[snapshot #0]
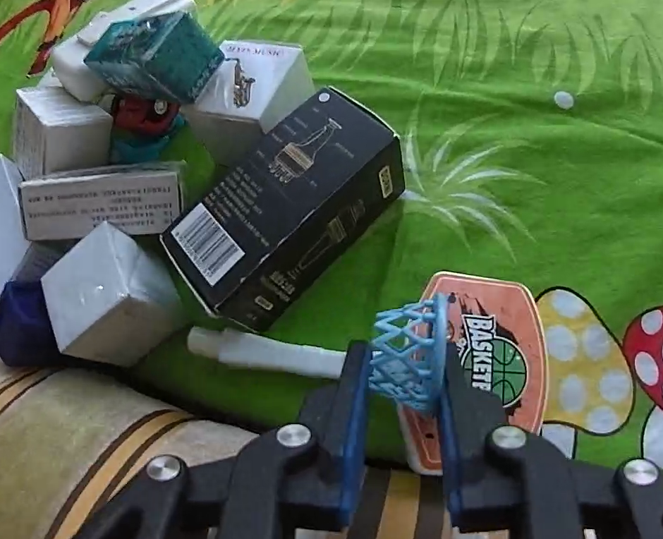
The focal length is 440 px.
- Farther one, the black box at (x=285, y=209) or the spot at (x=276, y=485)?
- the black box at (x=285, y=209)
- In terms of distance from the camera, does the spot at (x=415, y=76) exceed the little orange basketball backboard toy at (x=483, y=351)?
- yep
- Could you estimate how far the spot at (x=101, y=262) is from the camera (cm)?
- 13.9 centimetres
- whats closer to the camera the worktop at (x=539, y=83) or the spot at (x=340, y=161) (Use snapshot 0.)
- the spot at (x=340, y=161)
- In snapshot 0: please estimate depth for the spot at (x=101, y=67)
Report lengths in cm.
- 15.9 centimetres
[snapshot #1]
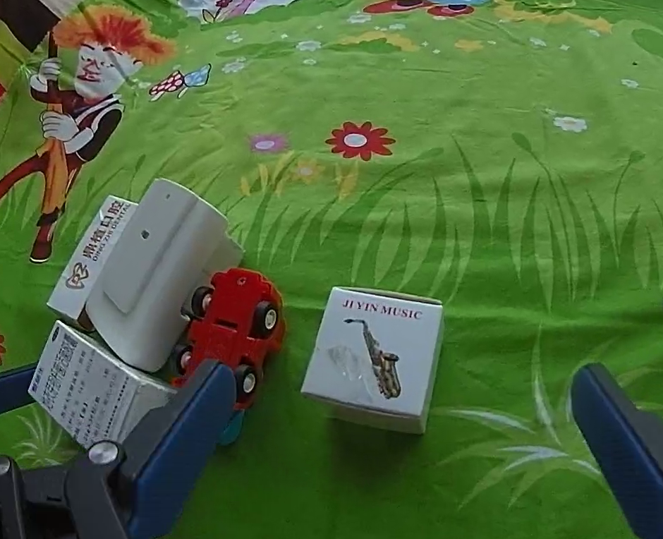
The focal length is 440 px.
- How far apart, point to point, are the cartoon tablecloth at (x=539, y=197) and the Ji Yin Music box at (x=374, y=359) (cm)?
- 12.7 centimetres
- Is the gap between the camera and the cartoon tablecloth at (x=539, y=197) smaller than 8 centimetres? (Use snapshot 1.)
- nope
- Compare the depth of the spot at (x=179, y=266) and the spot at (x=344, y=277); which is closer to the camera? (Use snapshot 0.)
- the spot at (x=179, y=266)
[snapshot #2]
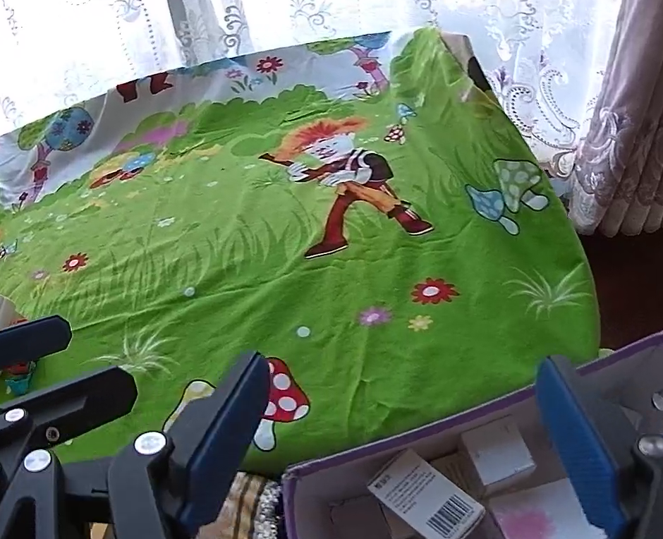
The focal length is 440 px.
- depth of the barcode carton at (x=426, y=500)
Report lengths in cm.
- 24.2 centimetres
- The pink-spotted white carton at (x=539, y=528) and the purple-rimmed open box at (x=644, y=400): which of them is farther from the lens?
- the purple-rimmed open box
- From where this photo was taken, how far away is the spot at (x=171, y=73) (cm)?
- 66.3 centimetres
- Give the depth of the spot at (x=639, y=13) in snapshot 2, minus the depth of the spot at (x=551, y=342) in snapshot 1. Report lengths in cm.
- 41.2 centimetres
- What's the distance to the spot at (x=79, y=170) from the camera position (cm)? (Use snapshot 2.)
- 61.7 centimetres
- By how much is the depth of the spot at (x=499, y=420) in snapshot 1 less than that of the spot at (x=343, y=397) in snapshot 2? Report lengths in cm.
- 13.7 centimetres
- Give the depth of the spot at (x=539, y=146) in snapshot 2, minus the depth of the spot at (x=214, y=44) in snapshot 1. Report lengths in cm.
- 65.3 centimetres
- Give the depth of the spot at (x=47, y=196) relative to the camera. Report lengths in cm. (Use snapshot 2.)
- 58.9 centimetres
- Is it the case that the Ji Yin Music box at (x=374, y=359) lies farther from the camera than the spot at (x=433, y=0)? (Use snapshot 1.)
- nope
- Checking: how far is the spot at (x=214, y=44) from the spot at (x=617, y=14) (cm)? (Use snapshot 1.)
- 36.9 centimetres
